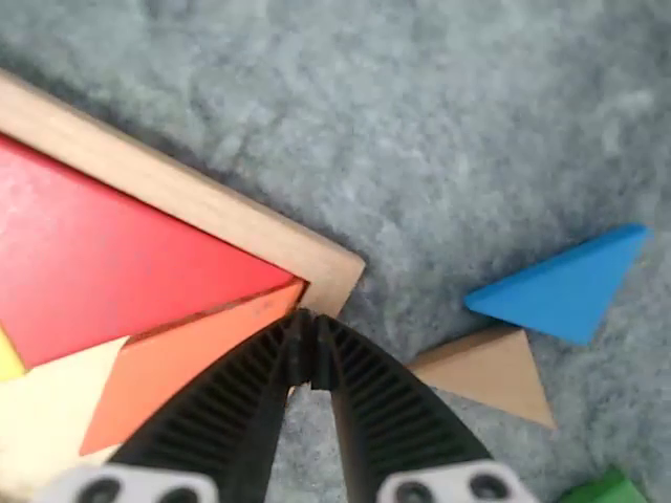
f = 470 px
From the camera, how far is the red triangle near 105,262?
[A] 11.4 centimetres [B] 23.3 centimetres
A
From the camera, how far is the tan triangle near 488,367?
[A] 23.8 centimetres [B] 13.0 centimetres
B
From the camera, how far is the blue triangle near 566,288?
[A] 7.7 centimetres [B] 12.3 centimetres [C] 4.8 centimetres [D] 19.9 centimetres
B
